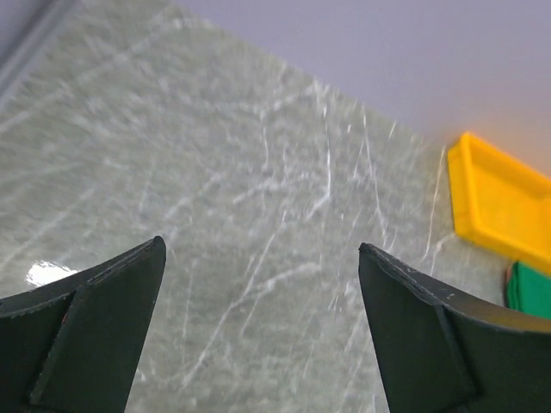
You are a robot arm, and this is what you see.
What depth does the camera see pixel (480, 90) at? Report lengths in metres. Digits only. 0.655
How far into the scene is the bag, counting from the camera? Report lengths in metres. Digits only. Bag not visible
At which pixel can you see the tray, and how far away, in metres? (500, 207), 0.811 m
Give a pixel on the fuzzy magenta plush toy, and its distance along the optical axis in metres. No fuzzy magenta plush toy visible
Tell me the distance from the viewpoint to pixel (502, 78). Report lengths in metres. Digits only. 0.625
